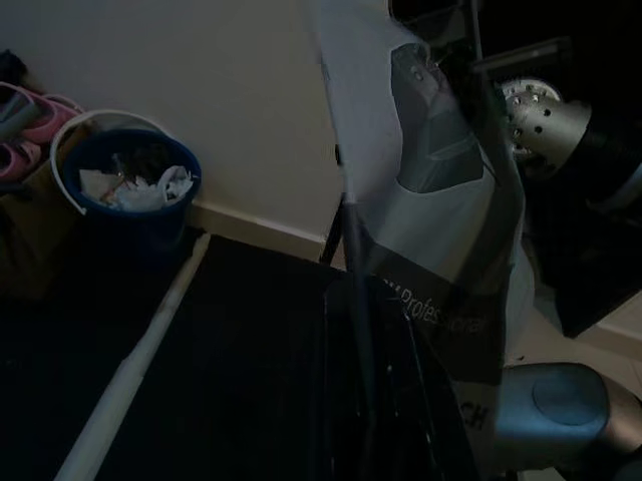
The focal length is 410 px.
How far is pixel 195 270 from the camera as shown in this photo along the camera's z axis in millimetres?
1072

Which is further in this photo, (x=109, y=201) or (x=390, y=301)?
(x=109, y=201)

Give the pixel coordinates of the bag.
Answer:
(441,201)

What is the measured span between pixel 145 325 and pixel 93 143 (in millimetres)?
433

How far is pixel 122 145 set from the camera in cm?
95.9

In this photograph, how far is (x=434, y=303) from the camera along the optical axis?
12.4 cm

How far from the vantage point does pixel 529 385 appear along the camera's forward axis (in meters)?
0.33

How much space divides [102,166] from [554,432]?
0.99 m

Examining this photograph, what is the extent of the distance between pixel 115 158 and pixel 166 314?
0.38m

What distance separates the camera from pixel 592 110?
0.985 feet

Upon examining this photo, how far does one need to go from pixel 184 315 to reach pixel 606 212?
0.89 meters

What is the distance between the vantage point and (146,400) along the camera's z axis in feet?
2.80

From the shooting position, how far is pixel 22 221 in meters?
0.81

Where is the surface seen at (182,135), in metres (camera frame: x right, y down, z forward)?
(-0.345, -0.251, 1.008)

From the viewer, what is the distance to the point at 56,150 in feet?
2.83

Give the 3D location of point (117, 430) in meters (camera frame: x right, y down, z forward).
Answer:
(-0.411, 0.390, 0.818)

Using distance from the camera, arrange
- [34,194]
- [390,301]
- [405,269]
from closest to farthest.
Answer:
[390,301] < [405,269] < [34,194]

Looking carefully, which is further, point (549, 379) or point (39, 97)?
point (39, 97)
